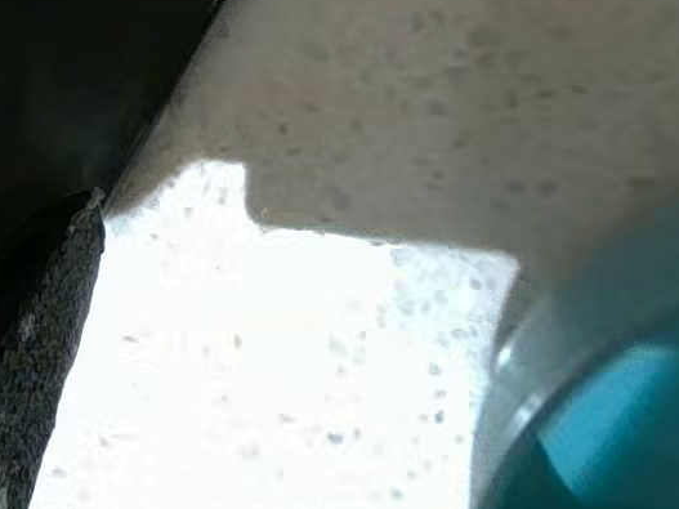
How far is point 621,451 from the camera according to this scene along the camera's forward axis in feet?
0.54

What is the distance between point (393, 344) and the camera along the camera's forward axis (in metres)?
0.17

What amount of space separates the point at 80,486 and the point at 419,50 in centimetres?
12.4

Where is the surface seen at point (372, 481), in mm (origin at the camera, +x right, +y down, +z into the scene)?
(7, 50, 186)

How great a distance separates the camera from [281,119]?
0.530 feet

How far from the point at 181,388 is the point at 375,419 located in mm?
43

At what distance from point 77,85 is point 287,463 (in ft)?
0.30

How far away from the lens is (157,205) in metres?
0.17

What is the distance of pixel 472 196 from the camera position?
0.536 feet

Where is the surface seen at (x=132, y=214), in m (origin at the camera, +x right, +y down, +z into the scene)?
(-0.042, -0.008, 0.172)

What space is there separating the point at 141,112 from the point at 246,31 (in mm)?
25

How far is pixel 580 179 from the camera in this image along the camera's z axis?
0.16m

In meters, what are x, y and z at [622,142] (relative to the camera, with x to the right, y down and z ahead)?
(0.052, -0.021, 0.155)

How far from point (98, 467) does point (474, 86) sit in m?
0.12

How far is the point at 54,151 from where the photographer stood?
16.3 centimetres

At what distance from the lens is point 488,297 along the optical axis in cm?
16.9

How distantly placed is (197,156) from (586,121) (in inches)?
2.91

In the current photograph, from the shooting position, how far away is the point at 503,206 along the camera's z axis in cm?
16.3
